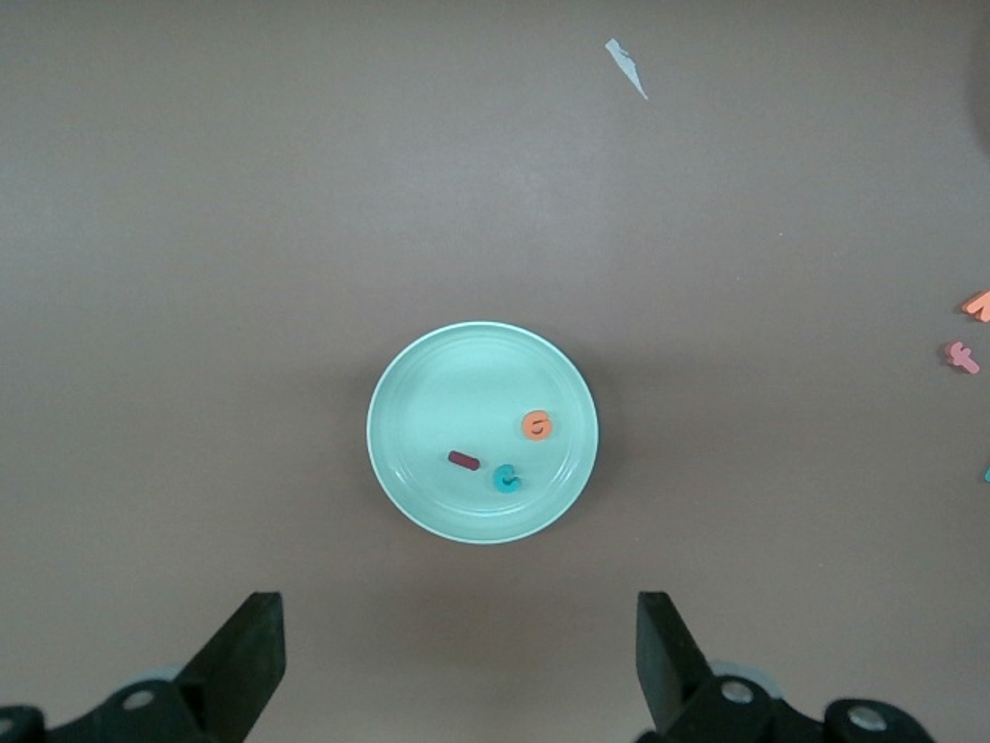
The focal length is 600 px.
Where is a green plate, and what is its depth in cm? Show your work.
Position in the image: (458, 390)
Opposite edges: (367, 432), (597, 432)
Span in pixels = 597 − 367 = 230 px
True span ≈ 19.8 cm
Depth = focal length × true span / span in pixels = 600 × 19.8 / 230 = 51.7 cm
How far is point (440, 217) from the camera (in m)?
0.50
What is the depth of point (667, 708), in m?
0.12
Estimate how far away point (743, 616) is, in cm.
56.5
